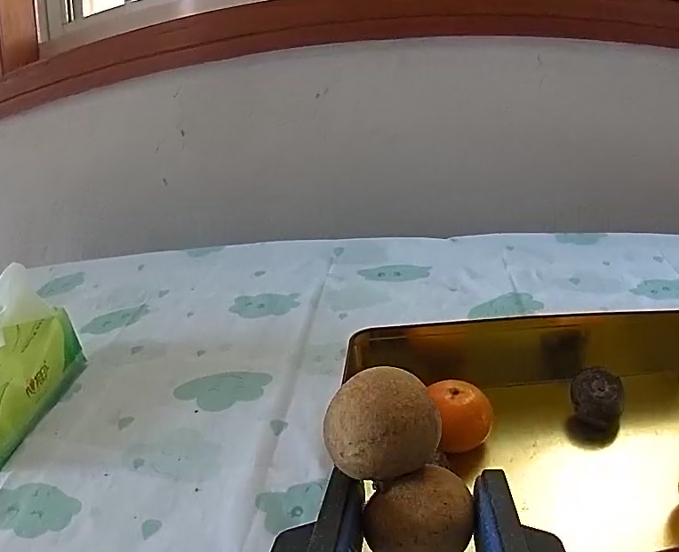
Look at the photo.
For this image, is the camera closer to the point at column 236, row 24 or not, when compared with the point at column 79, row 484? (Y/N) N.
Depth-wise, the point at column 603, row 340 or the point at column 144, row 404: which comes first? That would be the point at column 603, row 340.
distance from the point at column 144, row 404 to the point at column 603, row 340 (cm)? ~31 cm
